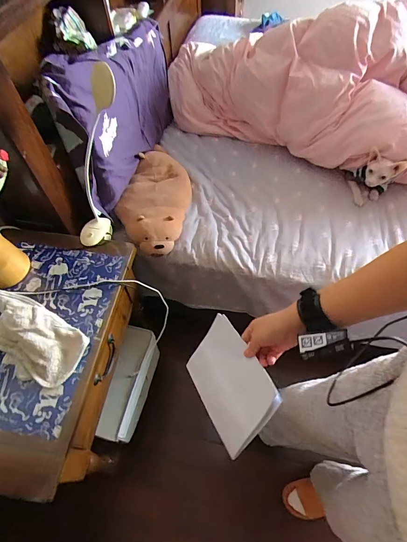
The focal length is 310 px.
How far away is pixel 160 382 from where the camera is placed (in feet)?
4.359

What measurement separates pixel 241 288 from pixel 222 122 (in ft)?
2.126

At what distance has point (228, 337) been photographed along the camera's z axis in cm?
61.0

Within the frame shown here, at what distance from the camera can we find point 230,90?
1148 millimetres

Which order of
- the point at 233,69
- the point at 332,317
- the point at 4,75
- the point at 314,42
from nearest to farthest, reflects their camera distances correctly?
the point at 332,317, the point at 4,75, the point at 314,42, the point at 233,69

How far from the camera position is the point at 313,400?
2.366 ft

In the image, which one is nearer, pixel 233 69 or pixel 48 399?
pixel 48 399

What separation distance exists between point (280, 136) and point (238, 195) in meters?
0.292

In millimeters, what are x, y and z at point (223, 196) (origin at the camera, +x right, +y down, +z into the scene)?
(69, -254, 1074)

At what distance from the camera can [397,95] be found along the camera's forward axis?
101.1 cm

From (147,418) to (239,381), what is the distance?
0.874 metres

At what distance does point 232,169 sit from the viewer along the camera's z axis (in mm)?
1149

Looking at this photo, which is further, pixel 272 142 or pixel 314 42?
pixel 272 142

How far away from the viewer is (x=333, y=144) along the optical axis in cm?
105.5

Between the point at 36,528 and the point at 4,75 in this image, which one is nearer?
the point at 4,75

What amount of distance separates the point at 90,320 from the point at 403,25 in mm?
1349

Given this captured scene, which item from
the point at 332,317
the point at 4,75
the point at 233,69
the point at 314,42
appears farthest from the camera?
the point at 233,69

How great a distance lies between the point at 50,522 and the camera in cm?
104.5

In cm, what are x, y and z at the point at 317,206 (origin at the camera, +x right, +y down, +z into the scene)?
(39.1, -22.1, 108.0)

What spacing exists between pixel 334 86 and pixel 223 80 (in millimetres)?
383

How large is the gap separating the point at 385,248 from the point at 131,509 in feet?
4.096

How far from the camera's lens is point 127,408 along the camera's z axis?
0.970m

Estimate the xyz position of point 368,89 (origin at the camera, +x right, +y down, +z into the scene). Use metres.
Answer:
(0.536, -0.591, 1.025)
